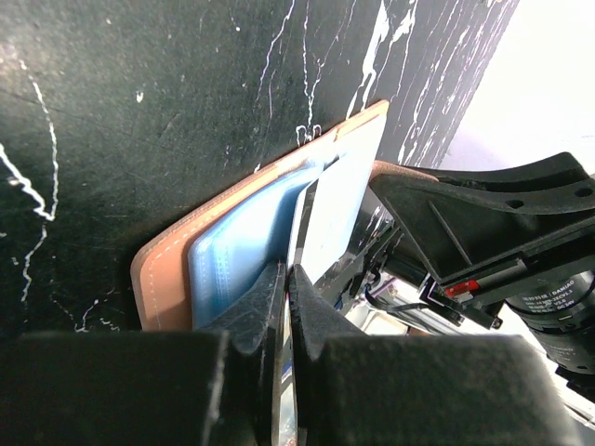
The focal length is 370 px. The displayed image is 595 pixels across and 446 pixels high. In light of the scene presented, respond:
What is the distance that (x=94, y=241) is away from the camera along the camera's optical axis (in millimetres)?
73

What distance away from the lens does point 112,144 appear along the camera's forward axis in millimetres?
66

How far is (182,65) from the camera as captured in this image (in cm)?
7.1

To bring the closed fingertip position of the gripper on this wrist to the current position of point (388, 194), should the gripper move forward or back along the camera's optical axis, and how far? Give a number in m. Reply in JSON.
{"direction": "forward", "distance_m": 0.077}

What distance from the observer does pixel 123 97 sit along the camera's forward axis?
0.064 metres

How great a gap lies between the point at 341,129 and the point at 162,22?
10.2 cm

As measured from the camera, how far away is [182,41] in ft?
0.225

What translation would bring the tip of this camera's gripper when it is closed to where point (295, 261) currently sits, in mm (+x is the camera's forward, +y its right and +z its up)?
(3, 4, 4)

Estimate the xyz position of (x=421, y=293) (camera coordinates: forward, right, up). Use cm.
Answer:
(45.0, 16.2, -8.4)

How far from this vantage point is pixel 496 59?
58.4 cm

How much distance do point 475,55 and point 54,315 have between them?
1.519 feet

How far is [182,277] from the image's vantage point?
9.8 cm

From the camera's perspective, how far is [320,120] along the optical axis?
0.450 ft

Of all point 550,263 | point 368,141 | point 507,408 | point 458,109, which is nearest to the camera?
point 507,408

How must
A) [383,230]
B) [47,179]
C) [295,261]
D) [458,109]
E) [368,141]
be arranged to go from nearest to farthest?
[47,179], [295,261], [368,141], [383,230], [458,109]

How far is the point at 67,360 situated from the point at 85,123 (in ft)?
0.139

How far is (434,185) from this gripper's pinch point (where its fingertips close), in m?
0.118

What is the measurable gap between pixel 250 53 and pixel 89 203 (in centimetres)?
5.0

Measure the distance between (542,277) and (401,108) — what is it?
13.1 centimetres

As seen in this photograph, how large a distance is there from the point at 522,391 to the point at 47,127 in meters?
0.069

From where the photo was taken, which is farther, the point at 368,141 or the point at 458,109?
the point at 458,109

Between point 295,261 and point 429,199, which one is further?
point 429,199

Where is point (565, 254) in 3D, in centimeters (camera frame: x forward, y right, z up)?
(20.7, 15.8, -1.6)

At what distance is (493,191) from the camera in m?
0.212

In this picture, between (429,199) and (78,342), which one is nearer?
(78,342)

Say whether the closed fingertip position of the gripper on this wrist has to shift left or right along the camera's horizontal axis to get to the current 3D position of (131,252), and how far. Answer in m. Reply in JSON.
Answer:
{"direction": "left", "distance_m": 0.035}

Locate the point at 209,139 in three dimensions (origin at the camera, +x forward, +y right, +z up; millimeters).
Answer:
(89, -20, 21)
